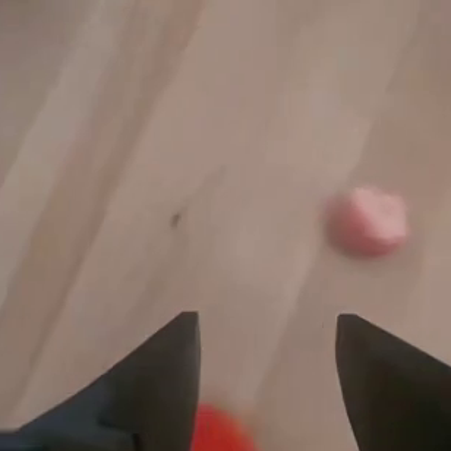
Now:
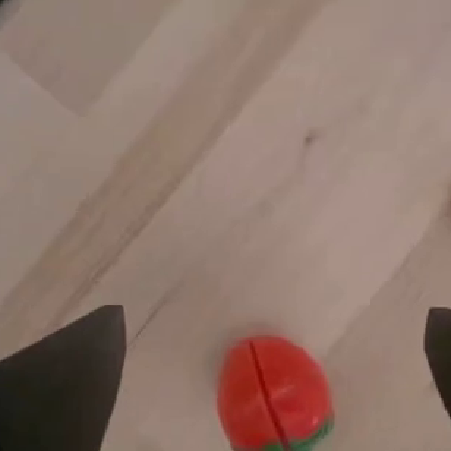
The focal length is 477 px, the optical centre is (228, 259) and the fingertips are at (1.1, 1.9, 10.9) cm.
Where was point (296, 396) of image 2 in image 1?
out of view
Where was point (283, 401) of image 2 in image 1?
out of view
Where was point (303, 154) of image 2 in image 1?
[177, 228]
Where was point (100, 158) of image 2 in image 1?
out of view
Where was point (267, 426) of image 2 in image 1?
out of view
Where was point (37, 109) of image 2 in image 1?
out of view
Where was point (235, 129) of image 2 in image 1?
[109, 223]
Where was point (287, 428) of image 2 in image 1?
out of view
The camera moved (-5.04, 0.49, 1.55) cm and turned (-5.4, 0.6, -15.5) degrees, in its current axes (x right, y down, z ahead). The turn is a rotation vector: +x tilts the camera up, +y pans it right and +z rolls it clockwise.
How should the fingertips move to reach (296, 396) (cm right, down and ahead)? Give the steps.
In image 1: out of view, so can't triangulate
Depth by eye: about 17.1 cm
Right of the camera = (x - centre x) * depth / focal length = (296 - 228) * 17.1 / 477 = 2.4 cm
Down from the camera = (y - centre y) * depth / focal length = (396 - 259) * 17.1 / 477 = 4.9 cm
From the fingertips = (right, down, depth) - fingertips = (2.4, 4.9, 17.1) - (1.1, 1.9, 10.9) = (1.3, 3.0, 6.2) cm
Would closing now pinch that exact spot? no
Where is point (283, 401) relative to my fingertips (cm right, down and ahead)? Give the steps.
In image 1: out of view, so can't triangulate
Depth by eye: about 16.9 cm
Right of the camera = (x - centre x) * depth / focal length = (283 - 228) * 16.9 / 477 = 1.9 cm
Down from the camera = (y - centre y) * depth / focal length = (401 - 259) * 16.9 / 477 = 5.0 cm
From the fingertips = (right, down, depth) - fingertips = (1.9, 5.0, 16.9) - (1.1, 1.9, 10.9) = (0.8, 3.1, 6.0) cm
Would closing now pinch that exact spot? no
